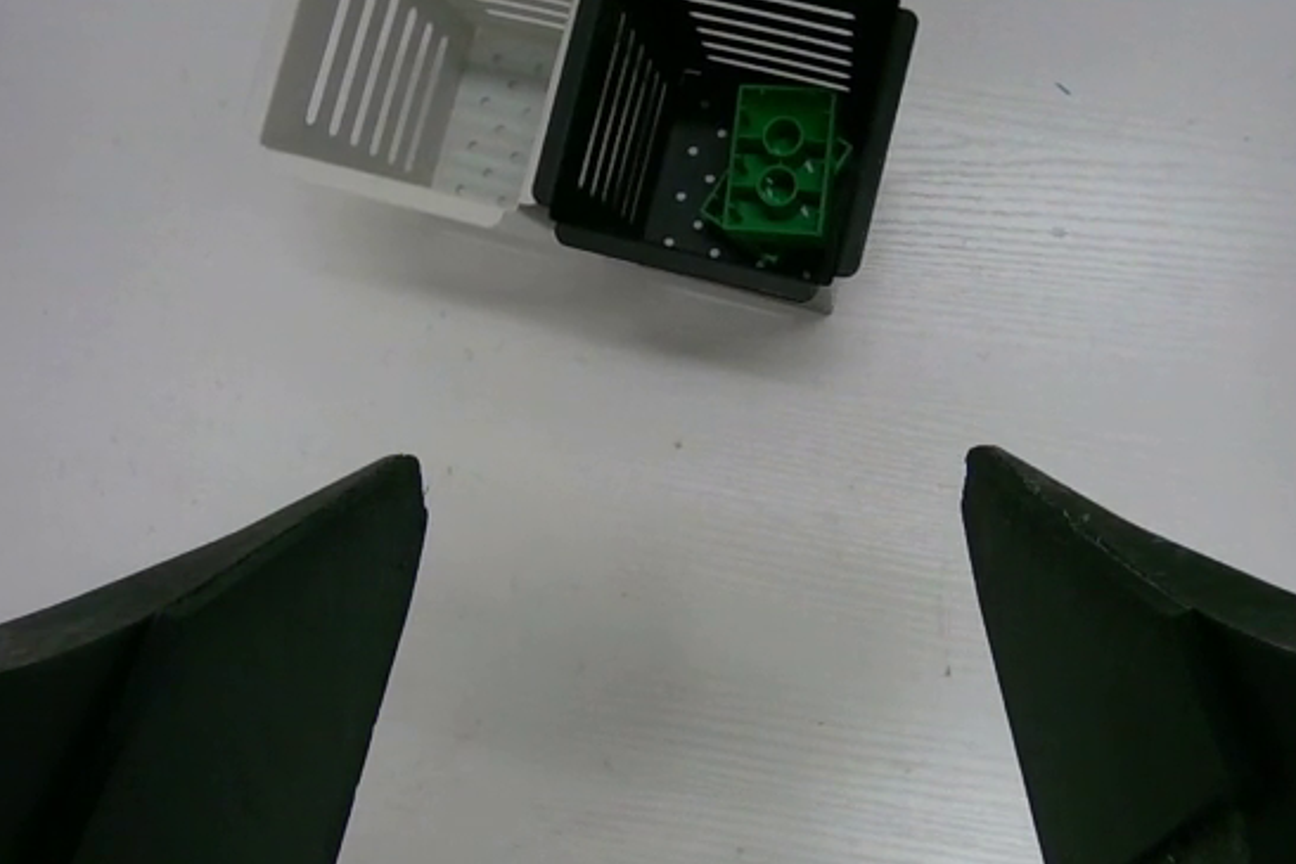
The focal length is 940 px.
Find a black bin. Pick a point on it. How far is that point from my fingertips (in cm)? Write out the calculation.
Where the fingertips would meet: pixel (692, 471), depth ~ 14.9 cm
Black bin: pixel (690, 17), depth ~ 28.0 cm
Forward = object depth - fingertip depth = 28.0 - 14.9 = 13.1 cm
Right of the fingertips ~ -0.5 cm
Down from the fingertips ~ -11.9 cm
Distance = sqrt(forward**2 + right**2 + down**2) = sqrt(13.1**2 + (-0.5)**2 + (-11.9)**2) = 17.7 cm
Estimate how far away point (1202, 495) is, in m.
0.32
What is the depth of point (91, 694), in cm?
7.1
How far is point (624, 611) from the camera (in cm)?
34.1
